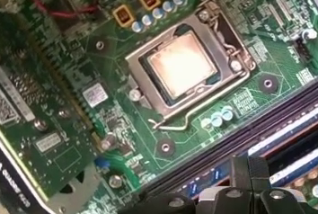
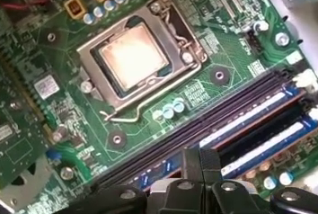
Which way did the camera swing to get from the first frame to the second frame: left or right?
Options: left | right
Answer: right
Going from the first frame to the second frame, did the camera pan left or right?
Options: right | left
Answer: right
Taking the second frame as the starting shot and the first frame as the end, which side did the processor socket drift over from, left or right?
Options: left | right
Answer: left
